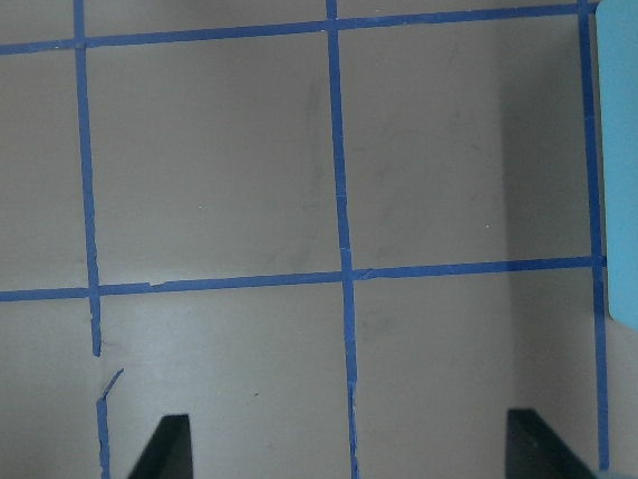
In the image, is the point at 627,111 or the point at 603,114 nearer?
the point at 627,111

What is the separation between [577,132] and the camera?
0.495 meters

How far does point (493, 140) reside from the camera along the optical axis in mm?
495

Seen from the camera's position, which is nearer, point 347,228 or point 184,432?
point 184,432

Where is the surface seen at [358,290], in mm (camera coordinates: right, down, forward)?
(38, 49, 501)

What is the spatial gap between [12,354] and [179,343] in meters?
0.166

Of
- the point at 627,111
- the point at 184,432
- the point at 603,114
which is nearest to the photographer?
the point at 184,432

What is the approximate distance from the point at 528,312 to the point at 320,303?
0.198m

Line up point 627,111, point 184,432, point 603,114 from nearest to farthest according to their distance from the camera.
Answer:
point 184,432 < point 627,111 < point 603,114

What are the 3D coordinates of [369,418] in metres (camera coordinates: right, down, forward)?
(0.049, 0.173, 0.506)

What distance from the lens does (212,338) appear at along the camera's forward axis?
503mm

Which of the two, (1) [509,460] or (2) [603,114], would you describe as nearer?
(1) [509,460]

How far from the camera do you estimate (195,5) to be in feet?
1.609

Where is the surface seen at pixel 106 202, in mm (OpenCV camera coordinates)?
(-206, -36, 498)

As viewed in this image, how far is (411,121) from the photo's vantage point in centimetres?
49.5

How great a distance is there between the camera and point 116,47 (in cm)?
49.2

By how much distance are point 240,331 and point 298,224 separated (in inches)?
4.62

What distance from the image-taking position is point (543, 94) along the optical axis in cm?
49.4

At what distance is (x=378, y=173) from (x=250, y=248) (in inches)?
5.61

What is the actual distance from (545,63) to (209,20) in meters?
0.322

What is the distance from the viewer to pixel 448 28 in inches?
19.34

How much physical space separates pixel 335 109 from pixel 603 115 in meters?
0.250

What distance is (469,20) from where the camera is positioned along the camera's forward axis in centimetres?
49.1
